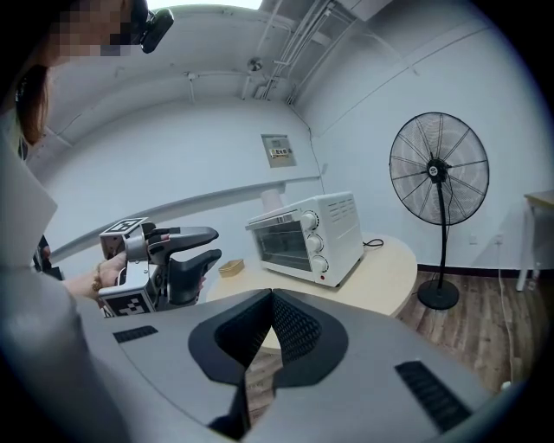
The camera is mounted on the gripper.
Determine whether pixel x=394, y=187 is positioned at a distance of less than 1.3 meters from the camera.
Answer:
yes
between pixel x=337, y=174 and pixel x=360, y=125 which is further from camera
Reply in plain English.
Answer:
Seen from the camera, of pixel x=337, y=174 and pixel x=360, y=125 the further one is pixel x=337, y=174.
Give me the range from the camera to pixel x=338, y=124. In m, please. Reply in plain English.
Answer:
Pixel x=338, y=124 is at a depth of 1.41 meters.
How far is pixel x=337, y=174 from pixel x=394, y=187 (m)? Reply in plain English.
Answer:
Taking depth into account, pixel x=337, y=174 and pixel x=394, y=187 are 0.95 meters apart.
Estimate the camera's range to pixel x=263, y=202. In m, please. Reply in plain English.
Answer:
Along the camera's viewing axis, pixel x=263, y=202 is 0.54 meters out.
